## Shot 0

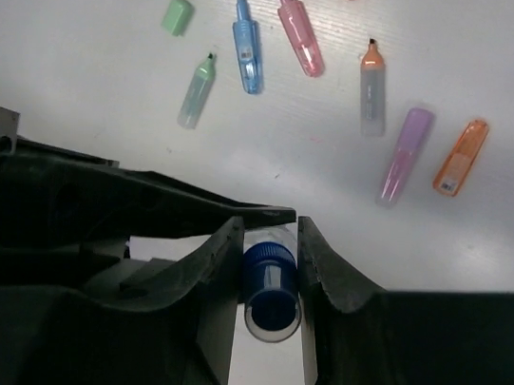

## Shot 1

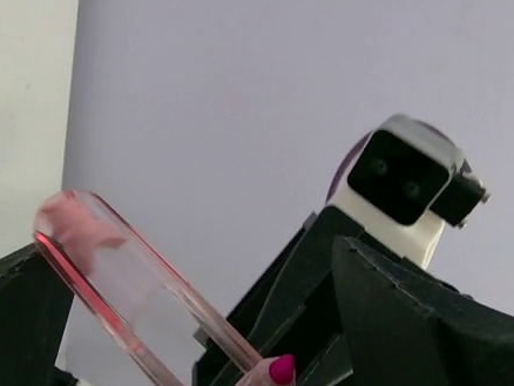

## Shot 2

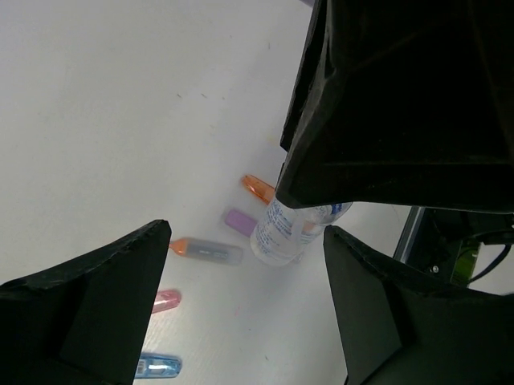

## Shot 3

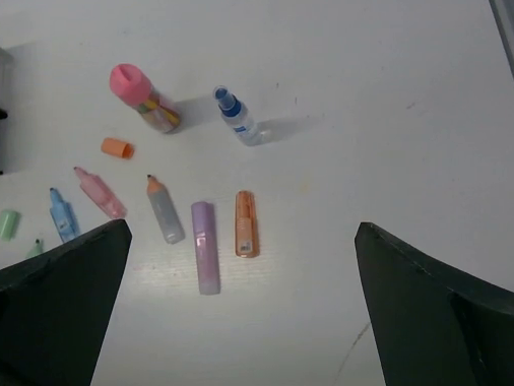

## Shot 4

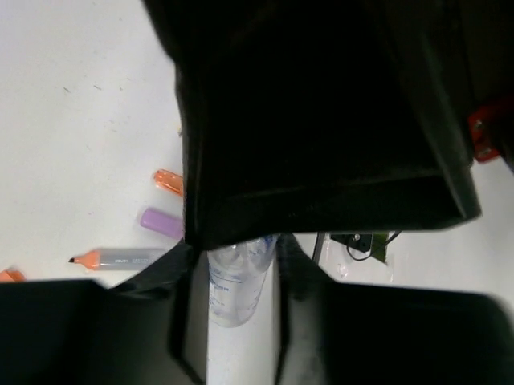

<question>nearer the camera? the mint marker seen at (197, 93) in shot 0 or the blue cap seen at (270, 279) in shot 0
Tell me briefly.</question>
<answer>Closer: the blue cap</answer>
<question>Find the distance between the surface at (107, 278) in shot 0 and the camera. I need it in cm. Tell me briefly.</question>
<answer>It's roughly 16.1 cm from the lens.</answer>
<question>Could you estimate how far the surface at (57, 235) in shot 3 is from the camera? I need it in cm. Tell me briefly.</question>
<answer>Roughly 57.9 cm.</answer>
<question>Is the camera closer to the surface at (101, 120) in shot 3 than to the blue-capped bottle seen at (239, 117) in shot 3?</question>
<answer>no</answer>
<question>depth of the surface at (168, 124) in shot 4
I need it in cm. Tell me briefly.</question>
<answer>44.3 cm.</answer>
